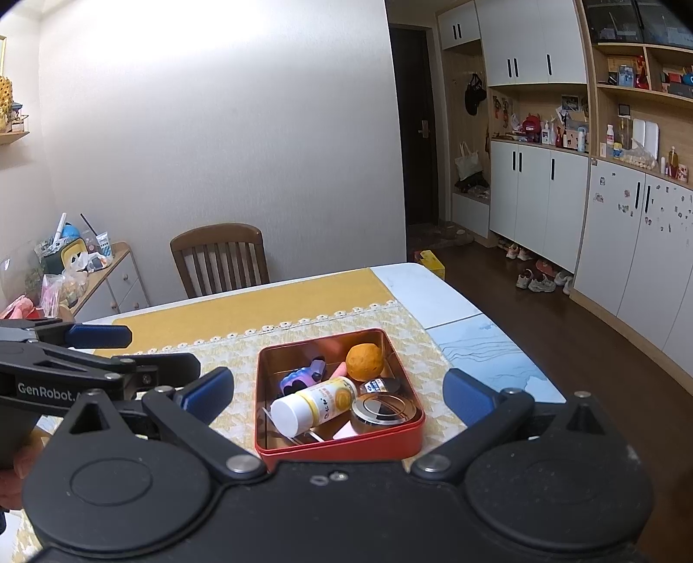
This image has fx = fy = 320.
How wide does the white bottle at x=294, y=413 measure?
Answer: about 4.2 centimetres
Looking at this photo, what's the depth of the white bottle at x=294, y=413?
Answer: about 31.4 centimetres
